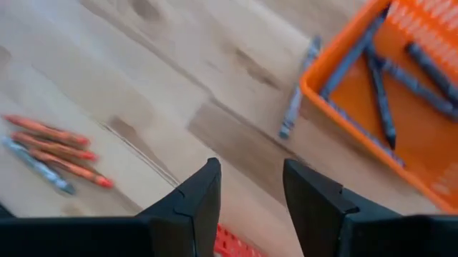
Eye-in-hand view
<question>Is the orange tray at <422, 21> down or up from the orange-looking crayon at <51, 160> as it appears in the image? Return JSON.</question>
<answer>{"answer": "up"}</answer>
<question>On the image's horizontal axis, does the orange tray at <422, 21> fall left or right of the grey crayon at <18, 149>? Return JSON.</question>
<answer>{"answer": "right"}</answer>
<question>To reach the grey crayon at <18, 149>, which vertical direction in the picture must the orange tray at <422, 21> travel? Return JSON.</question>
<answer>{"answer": "down"}</answer>
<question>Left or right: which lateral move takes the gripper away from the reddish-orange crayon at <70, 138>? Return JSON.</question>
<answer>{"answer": "right"}</answer>
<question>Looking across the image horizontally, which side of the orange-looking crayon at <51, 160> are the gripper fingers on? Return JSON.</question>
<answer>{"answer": "right"}</answer>
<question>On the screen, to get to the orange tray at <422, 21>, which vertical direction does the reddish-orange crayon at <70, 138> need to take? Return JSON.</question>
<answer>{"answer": "up"}</answer>
